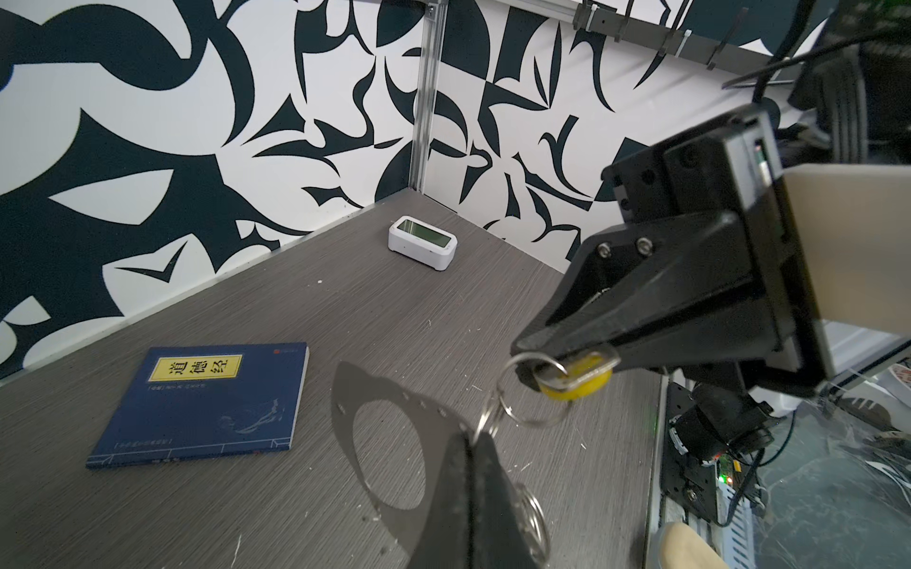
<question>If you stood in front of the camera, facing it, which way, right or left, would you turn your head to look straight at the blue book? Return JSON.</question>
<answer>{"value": "right"}</answer>
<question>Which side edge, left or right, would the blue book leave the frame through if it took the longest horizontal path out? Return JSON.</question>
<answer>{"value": "right"}</answer>
